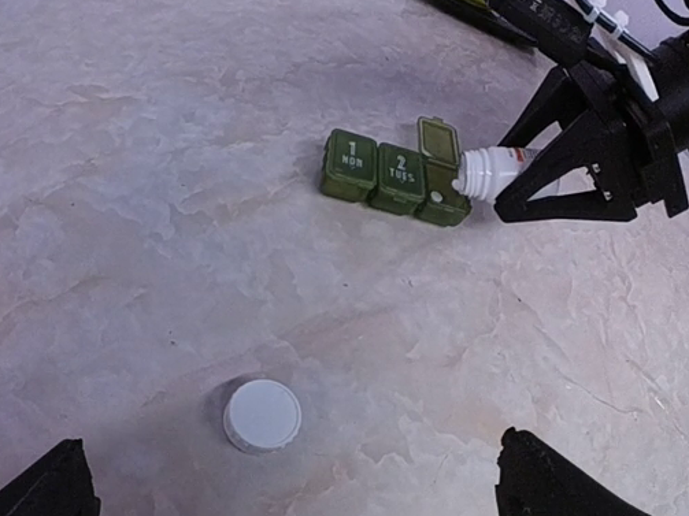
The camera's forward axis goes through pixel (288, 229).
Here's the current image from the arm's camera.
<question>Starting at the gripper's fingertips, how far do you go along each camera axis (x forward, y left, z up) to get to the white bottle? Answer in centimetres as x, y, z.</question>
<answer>(15.2, -10.6, 8.3)</answer>
